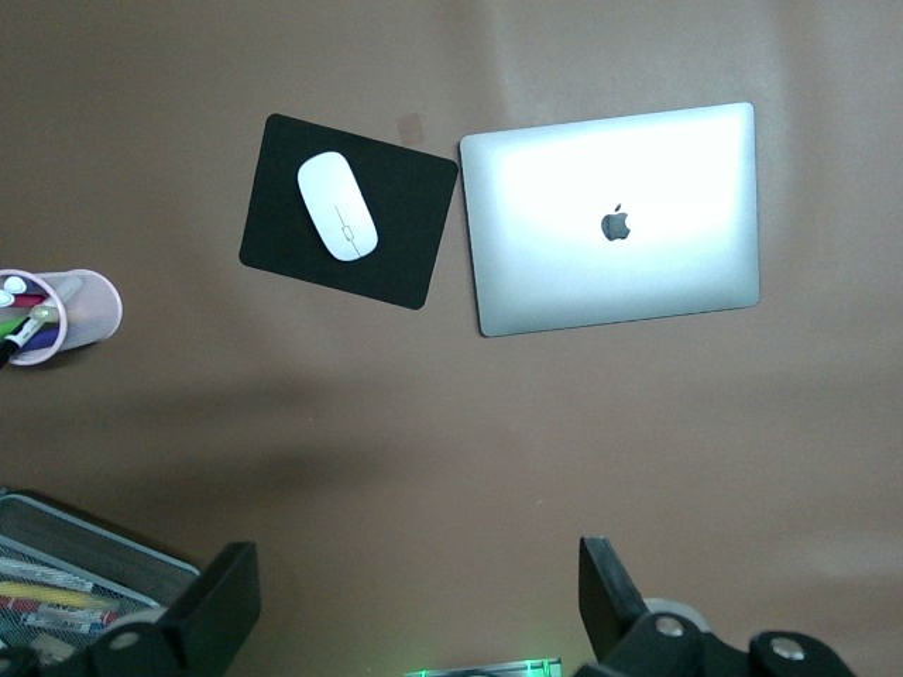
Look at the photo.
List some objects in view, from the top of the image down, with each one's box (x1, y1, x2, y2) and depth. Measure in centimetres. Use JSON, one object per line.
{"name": "silver laptop", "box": [460, 103, 759, 336], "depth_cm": 57.3}
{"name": "black mouse pad", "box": [240, 114, 459, 309], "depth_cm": 57.6}
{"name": "white computer mouse", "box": [298, 151, 378, 262], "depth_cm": 55.8}
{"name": "white pen cup", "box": [0, 269, 123, 367], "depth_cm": 56.1}
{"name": "marker pen", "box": [10, 293, 48, 307], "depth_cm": 51.0}
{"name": "marker pen", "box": [21, 327, 59, 353], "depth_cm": 53.1}
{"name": "marker pen", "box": [0, 557, 95, 592], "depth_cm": 60.3}
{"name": "yellow pencil", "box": [0, 583, 117, 609], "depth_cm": 60.8}
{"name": "marker pen", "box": [20, 614, 106, 635], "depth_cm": 61.4}

